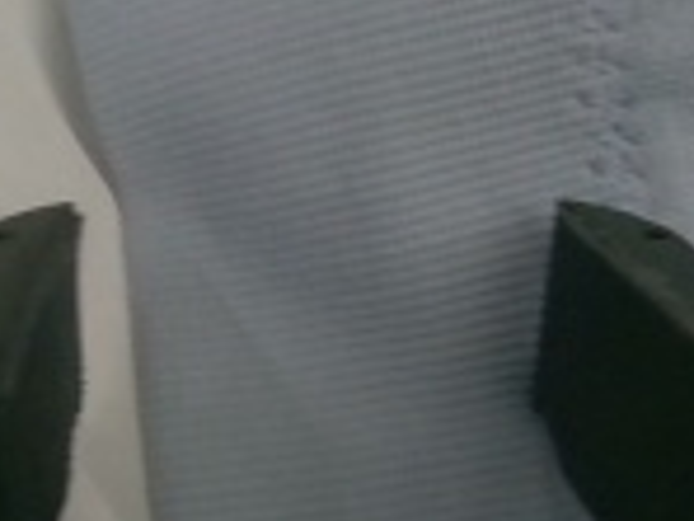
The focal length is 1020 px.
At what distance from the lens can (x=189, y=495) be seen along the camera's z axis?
0.11 metres

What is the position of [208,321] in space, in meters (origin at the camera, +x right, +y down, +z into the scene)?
(-0.017, 0.007, 0.119)

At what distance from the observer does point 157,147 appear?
0.12 meters

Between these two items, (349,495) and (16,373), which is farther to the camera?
(349,495)

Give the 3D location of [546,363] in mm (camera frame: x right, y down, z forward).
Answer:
(18, 9, 96)

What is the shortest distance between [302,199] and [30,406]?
0.170ft

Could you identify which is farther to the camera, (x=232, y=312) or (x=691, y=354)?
(x=232, y=312)

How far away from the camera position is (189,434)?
0.379ft

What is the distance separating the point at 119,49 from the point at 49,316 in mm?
54

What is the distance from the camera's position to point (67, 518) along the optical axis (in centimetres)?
11.1

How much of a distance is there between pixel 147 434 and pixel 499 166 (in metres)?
0.05

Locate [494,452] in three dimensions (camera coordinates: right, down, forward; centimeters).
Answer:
(1.3, 1.7, 9.6)

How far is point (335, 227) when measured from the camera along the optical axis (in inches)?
4.71

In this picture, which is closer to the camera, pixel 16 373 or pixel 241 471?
pixel 16 373

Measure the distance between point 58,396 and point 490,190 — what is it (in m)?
0.05

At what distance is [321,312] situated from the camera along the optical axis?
119mm

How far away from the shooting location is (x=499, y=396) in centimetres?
9.8

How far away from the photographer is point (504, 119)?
0.12 m

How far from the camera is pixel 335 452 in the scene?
11.3cm

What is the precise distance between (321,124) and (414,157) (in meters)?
0.01
